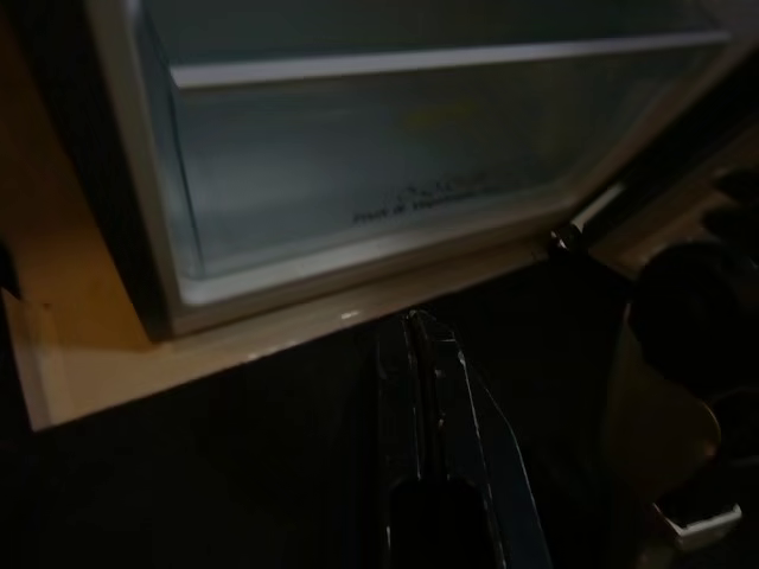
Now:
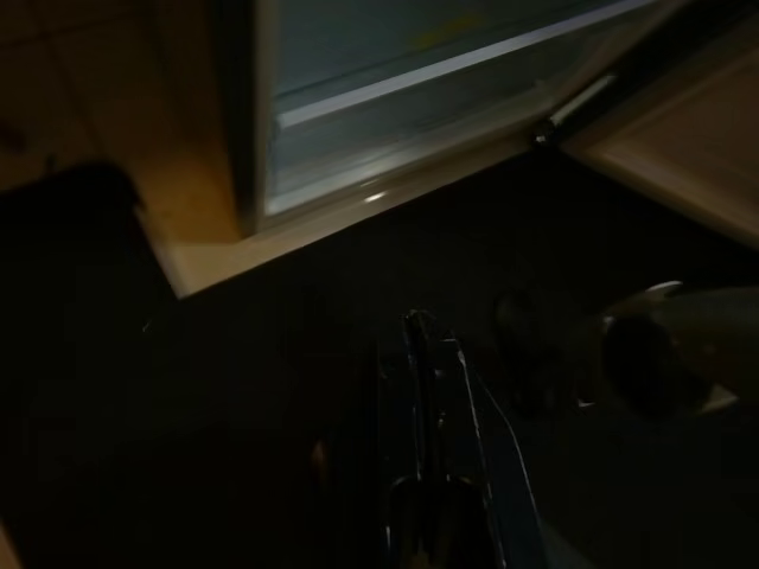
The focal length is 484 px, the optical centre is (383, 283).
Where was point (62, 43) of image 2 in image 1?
out of view
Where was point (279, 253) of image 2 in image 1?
[209, 368]
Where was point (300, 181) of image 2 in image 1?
[240, 261]
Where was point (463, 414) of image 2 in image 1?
on the gripper
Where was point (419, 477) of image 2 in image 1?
on the gripper
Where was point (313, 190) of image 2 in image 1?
[260, 276]
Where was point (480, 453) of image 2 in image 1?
on the gripper
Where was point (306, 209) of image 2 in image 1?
[252, 307]
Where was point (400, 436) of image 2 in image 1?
on the gripper
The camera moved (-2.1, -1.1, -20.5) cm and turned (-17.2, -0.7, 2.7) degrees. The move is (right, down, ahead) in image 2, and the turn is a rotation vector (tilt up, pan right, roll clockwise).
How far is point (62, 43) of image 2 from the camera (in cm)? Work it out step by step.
In image 1: out of view, so can't triangulate
Estimated depth ~ 78.4 cm
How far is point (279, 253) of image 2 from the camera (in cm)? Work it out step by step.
In image 1: (209, 368)
Lens distortion: small
With the camera's turn undone = (209, 368) rotated by (17.2, 0.7, -2.7) degrees = (218, 229)
Shift in x = 218 - 279 = -61 px
Pixels from centre = 218 - 383 = -165 px
Depth = (focal length * move right - pixels from centre * move ahead) / shift = (484 * (-2.1) - (-165) * (-20.5)) / (-61) = (-1016.4 - 3382.5) / (-61) = -4398.9 / (-61) = 72.1 cm
